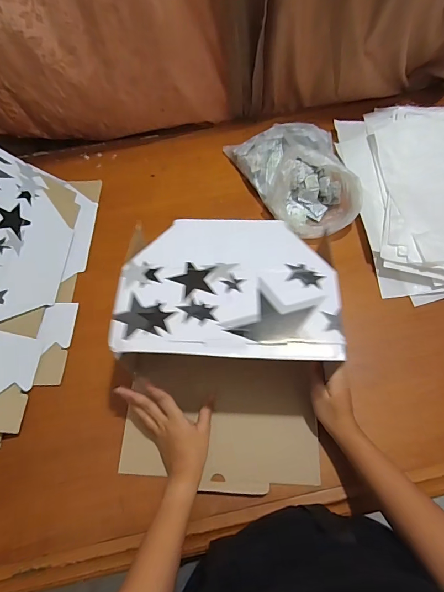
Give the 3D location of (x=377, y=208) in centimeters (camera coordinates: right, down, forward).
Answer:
(28.8, -16.2, 64.7)

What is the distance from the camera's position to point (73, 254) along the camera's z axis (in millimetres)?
640

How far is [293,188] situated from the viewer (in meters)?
0.67

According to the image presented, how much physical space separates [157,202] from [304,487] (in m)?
0.56

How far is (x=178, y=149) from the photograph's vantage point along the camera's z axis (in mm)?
752

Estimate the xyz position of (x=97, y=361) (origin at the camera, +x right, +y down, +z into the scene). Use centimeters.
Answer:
(-20.0, 10.5, 56.0)

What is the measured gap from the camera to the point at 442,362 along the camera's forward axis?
0.55 m

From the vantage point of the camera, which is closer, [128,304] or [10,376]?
[128,304]

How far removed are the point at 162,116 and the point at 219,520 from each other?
0.73 metres

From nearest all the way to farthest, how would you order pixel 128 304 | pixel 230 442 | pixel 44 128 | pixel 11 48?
pixel 128 304, pixel 230 442, pixel 11 48, pixel 44 128

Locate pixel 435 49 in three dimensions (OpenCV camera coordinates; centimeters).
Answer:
(42.2, -48.8, 69.1)

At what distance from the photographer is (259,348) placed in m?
0.41

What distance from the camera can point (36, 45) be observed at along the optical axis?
21.59 inches

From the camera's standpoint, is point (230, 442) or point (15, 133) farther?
point (15, 133)

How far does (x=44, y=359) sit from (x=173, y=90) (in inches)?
21.56

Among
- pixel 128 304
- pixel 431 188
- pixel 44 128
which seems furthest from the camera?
pixel 44 128

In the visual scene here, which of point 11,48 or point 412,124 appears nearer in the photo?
point 11,48

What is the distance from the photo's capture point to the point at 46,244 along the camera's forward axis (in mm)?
617

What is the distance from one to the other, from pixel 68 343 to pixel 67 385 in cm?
6.9

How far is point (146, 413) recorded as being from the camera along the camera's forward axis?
475 millimetres

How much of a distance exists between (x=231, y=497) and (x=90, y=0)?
2.386 feet

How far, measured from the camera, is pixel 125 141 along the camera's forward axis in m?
0.78

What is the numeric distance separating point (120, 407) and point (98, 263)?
26.7 cm
